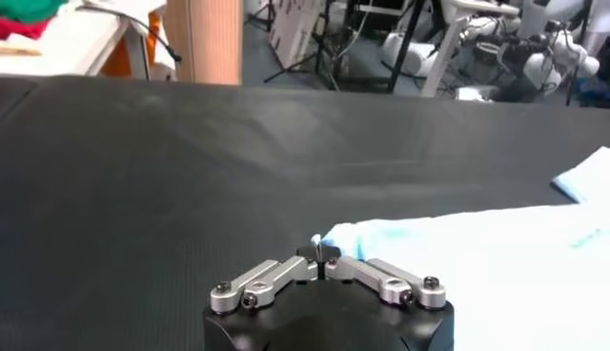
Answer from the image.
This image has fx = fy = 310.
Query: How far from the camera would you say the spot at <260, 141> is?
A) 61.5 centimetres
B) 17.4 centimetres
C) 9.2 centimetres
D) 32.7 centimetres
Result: D) 32.7 centimetres
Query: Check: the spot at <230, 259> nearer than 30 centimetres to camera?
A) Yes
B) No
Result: A) Yes
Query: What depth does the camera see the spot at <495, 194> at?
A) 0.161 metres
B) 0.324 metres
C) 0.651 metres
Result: B) 0.324 metres
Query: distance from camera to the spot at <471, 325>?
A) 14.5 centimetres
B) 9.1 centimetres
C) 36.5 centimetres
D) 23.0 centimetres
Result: D) 23.0 centimetres
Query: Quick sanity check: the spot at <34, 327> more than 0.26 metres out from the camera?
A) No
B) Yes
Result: A) No
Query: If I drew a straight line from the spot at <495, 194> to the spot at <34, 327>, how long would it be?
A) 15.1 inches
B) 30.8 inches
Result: A) 15.1 inches
